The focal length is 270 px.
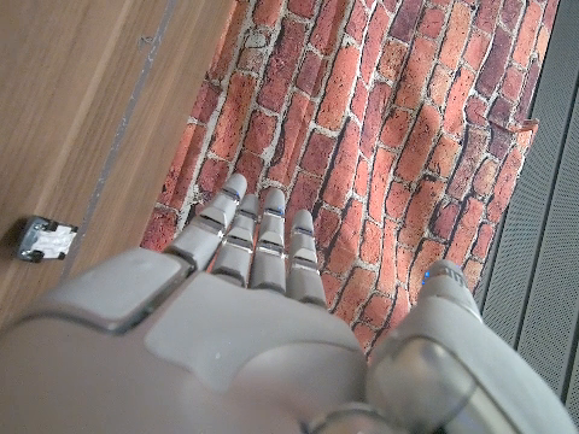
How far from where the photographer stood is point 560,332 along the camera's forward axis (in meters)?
1.042

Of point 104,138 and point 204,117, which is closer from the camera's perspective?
point 104,138

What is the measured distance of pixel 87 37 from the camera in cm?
21.6

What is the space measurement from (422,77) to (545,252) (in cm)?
106.2

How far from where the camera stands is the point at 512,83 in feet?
2.406

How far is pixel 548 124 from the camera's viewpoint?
135.0 centimetres

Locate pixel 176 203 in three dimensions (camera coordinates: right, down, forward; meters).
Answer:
(-0.247, -0.028, 0.595)

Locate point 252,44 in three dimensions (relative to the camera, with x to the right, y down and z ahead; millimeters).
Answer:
(-81, -352, 605)

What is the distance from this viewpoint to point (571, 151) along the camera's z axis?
1232mm

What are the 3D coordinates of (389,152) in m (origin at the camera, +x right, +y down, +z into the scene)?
(0.262, -0.156, 0.706)

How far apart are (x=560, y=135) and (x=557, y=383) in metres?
1.043

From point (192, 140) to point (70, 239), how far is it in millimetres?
388

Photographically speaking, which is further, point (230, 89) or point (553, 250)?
point (553, 250)

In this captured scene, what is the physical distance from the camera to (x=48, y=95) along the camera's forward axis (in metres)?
0.197

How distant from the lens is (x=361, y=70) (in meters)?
0.645

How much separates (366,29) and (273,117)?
0.299 metres

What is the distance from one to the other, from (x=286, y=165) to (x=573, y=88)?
1.650 m

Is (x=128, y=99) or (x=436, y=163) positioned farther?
(x=436, y=163)

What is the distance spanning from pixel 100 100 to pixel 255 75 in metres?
0.405

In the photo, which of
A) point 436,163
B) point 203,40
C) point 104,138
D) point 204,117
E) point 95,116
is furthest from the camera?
point 436,163

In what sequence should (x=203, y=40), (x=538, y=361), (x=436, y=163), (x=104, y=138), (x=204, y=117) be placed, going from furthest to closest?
(x=538, y=361) > (x=436, y=163) > (x=204, y=117) > (x=203, y=40) > (x=104, y=138)

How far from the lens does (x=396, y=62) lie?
68.6cm

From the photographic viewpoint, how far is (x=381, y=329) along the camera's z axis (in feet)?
2.266
